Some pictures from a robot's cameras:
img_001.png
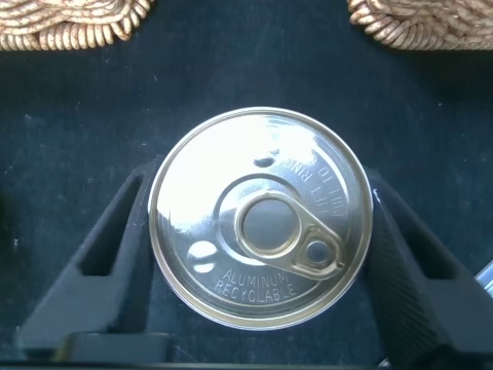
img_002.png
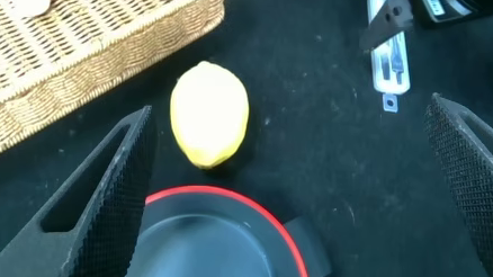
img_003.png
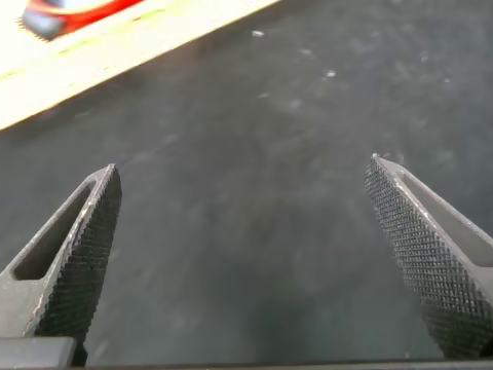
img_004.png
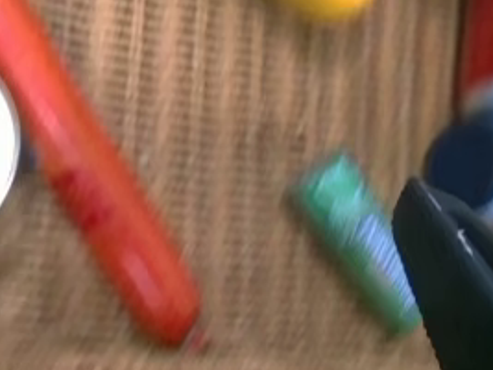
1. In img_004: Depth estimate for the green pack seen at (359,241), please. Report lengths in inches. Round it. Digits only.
10
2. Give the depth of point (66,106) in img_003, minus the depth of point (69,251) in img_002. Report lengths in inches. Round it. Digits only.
10
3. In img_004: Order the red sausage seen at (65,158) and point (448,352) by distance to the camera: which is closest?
point (448,352)
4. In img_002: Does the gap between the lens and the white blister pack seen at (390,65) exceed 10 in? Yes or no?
Yes.
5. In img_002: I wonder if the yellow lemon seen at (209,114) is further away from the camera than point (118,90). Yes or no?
No.
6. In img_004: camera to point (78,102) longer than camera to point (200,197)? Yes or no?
No.
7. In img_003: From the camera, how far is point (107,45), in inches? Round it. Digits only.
12
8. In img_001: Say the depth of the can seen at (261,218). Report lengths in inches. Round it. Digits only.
4
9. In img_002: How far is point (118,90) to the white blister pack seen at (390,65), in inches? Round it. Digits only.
11
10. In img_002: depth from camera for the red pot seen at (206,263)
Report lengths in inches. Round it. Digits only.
12
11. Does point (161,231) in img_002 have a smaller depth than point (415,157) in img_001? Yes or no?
No.
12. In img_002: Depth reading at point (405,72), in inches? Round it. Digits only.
15
